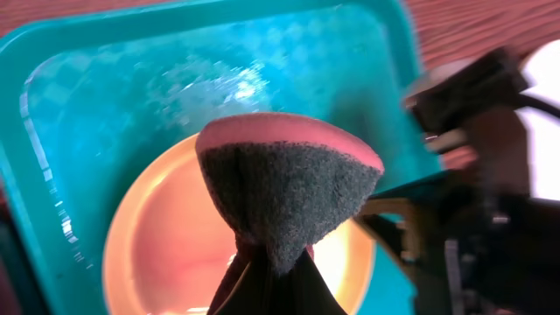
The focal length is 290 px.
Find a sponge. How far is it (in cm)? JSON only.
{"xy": [292, 171], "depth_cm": 7.7}
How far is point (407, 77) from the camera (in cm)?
24.8
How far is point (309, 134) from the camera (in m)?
0.081
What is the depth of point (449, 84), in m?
0.136
